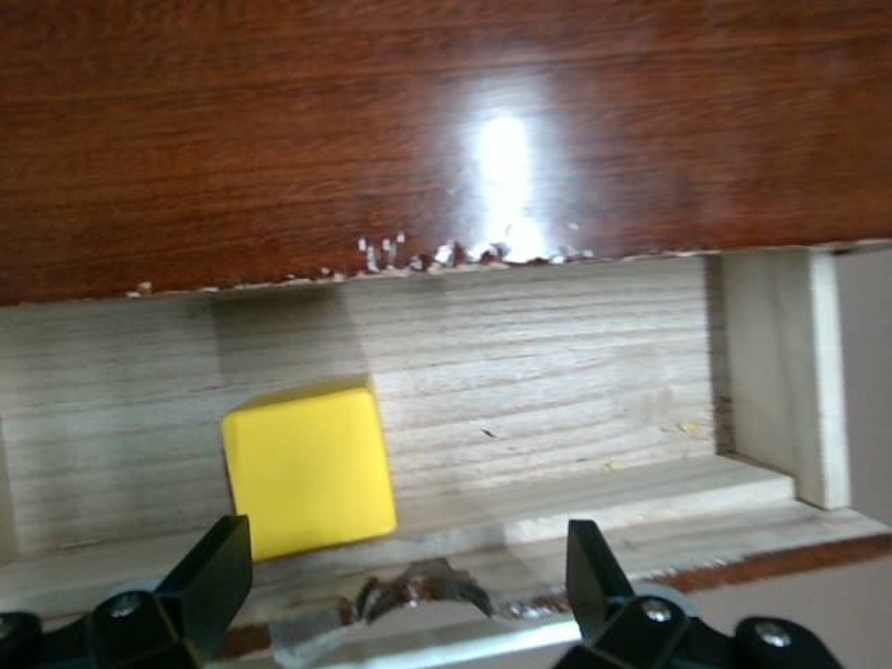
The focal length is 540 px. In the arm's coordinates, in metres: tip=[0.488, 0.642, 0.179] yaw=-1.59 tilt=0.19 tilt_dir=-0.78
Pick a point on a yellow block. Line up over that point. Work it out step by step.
Yellow block: pixel (304, 446)
Where the gripper would land: (402, 484)
Gap right in the image ≈ -0.034 m
Gap up in the image ≈ 0.026 m
Image right, in the arm's axes = (cos(yaw), sin(yaw)) = (cos(-1.59), sin(-1.59)) = (-0.019, -1.000)
Image up, in the arm's axes = (-sin(yaw), cos(yaw)) = (1.000, -0.019)
Move = gap right × image right + gap up × image up = -0.034 × (-0.019, -1.000) + 0.026 × (1.000, -0.019) = (0.027, 0.034) m
Target = tip + move = (0.488, 0.642) + (0.027, 0.034) = (0.515, 0.676) m
Length of the move = √(0.027² + 0.034²) = 0.043 m
Already lined up (within 0.02 m)? 0.043 ≥ 0.02, so no
